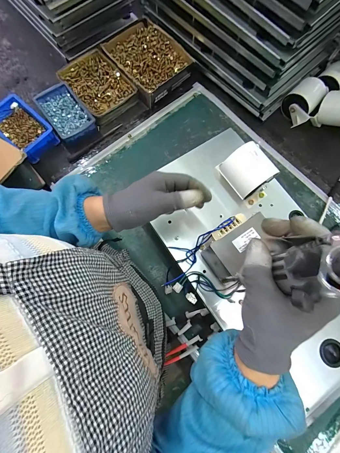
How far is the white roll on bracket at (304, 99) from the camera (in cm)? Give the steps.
Edges: (286, 117), (323, 82)
Actual size ≈ 14.0 cm
Size in pixels = √((323 − 286)² + (117 − 82)²) = 51 px
Focal length ≈ 230 px
Distance from the camera = focal length × actual size ÷ size in pixels = 230 × 14.0 ÷ 51 = 63.1 cm
